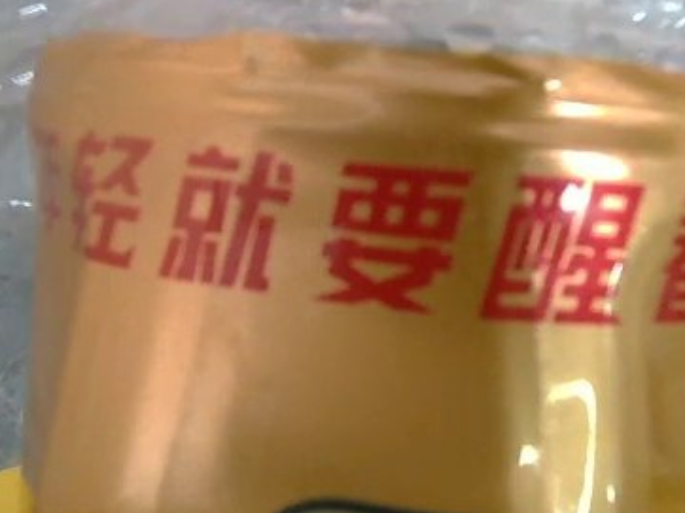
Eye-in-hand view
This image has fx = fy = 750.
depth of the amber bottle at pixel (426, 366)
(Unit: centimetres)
That's 5.3 centimetres.
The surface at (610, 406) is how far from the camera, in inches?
I'd estimate 2.2 inches.
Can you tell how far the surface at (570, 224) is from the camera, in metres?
Looks like 0.053 metres.
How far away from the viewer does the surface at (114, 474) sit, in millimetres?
Roughly 57 millimetres.
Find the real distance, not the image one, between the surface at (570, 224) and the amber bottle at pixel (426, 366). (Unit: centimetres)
Somewhere around 1.4 centimetres.
